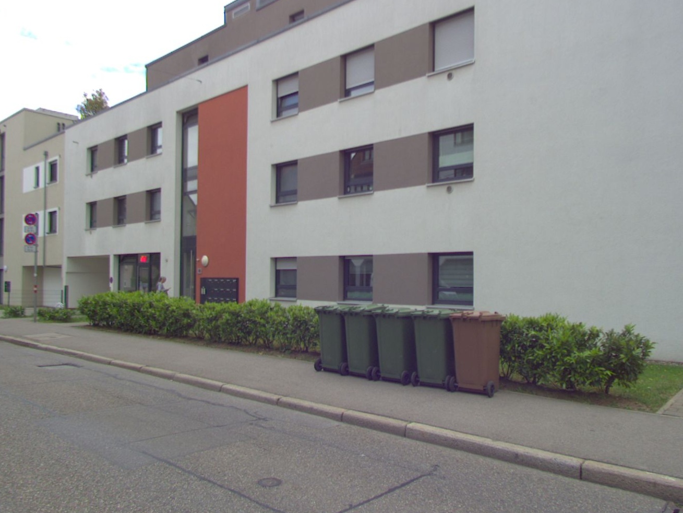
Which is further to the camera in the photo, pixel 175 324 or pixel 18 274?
pixel 18 274

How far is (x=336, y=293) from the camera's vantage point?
15.3 metres

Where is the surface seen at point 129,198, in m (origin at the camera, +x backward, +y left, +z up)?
(-23.76, 9.65, 2.55)

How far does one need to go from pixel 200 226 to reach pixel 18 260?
20416mm

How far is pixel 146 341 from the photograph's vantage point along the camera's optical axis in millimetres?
13241

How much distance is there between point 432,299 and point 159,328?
7062 millimetres

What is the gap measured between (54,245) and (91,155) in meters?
6.14

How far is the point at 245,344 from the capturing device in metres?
11.3

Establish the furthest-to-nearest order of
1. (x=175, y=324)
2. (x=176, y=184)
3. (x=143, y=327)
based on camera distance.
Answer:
(x=176, y=184) > (x=143, y=327) > (x=175, y=324)

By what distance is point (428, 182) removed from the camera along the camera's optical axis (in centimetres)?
1337

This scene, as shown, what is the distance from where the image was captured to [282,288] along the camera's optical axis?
1720cm

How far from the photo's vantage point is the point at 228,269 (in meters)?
18.8

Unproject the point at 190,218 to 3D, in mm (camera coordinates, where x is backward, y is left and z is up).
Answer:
(-21856, 6348, 1532)

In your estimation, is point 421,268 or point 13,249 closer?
point 421,268

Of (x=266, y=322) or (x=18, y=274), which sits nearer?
(x=266, y=322)

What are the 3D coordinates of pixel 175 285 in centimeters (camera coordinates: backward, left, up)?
(-2120, 677, -115)

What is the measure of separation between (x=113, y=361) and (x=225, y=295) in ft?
28.3

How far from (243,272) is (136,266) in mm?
7915

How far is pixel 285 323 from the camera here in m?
10.1

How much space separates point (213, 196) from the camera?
19.6m

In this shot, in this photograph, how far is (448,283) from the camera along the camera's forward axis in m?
13.3

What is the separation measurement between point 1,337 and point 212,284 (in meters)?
6.76

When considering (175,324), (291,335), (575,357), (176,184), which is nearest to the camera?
(575,357)
